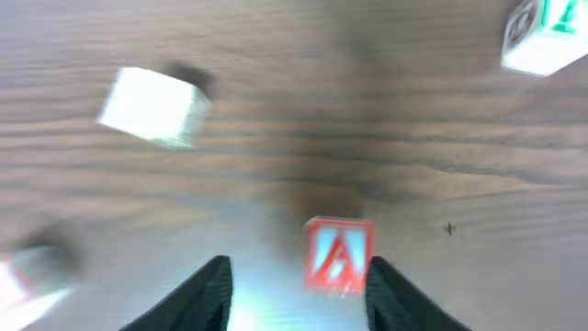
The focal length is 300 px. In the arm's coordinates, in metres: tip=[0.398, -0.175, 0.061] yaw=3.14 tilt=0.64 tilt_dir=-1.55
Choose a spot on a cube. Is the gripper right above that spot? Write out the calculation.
Cube: pixel (338, 255)
Where the gripper would land: (296, 249)
Error right in the image ≈ 0.020 m
Error up in the image ≈ 0.001 m
Image right, in the arm's axes = (cos(yaw), sin(yaw)) = (cos(3.14), sin(3.14)) = (-1.000, 0.002)
Image up, in the arm's axes = (-sin(yaw), cos(yaw)) = (-0.002, -1.000)
Move = error right · image right + error up · image up = 0.020 · (-1.000, 0.002) + 0.001 · (-0.002, -1.000) = (-0.020, -0.001) m
Goal = tip + move = (0.398, -0.175) + (-0.020, -0.001) = (0.378, -0.176) m
Distance to move = √((-0.020)² + (-0.001)²) = 0.02002 m
Lined up (within 0.02 m)? 0.02002 ≥ 0.02, so no
